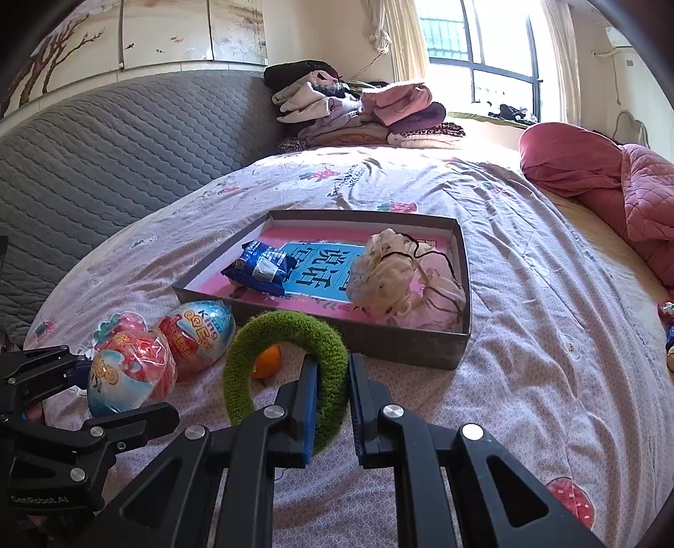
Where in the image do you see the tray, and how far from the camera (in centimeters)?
[405, 344], 18.1 centimeters

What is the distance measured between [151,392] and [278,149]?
146.2 cm

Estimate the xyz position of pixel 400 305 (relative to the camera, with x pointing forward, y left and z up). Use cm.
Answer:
(18.2, -4.8, -0.7)

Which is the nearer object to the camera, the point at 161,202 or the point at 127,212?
the point at 127,212

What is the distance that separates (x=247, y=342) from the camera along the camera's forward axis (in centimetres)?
12.8

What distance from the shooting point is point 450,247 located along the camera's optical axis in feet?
1.027

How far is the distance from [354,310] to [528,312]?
180 millimetres

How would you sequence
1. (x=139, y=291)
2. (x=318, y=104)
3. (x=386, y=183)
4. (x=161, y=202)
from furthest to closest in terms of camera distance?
1. (x=318, y=104)
2. (x=161, y=202)
3. (x=386, y=183)
4. (x=139, y=291)

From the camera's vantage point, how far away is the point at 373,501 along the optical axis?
114mm

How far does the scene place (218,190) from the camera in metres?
0.688

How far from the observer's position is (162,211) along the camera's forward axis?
658 mm

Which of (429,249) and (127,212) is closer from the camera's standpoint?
(429,249)

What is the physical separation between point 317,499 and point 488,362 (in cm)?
15.9

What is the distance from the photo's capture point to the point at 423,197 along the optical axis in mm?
468

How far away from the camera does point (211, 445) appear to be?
65 millimetres

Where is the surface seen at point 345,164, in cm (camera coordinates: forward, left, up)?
(71.3, -3.3, 39.4)

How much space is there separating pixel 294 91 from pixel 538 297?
1506 mm

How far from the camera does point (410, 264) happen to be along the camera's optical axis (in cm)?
18.7
